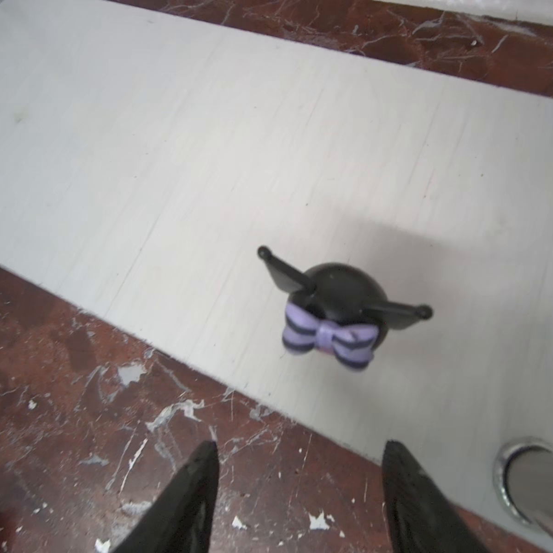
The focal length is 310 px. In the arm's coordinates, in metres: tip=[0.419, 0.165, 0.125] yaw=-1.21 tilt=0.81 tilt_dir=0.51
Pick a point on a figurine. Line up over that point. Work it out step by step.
Figurine: at (337, 312)
Where the gripper would land: (310, 436)
Offset right in the picture: about 0.015 m
Offset up in the picture: about 0.039 m
Picture right, in the arm's axes = (cos(yaw), sin(yaw)) = (cos(-1.21), sin(-1.21)) = (0.353, -0.936)
Picture up, in the arm's axes = (-sin(yaw), cos(yaw)) = (0.936, 0.353)
Move = offset right * picture right + offset up * picture up = 0.015 * (0.353, -0.936) + 0.039 * (0.936, 0.353) = (0.042, 0.000) m
New position = tip + move = (0.419, 0.165) + (0.042, 0.000) = (0.461, 0.165) m
Distance to move = sqrt(0.042^2 + 0.000^2) = 0.042 m
Already lined up (within 0.02 m)? 0.042 >= 0.02, so no
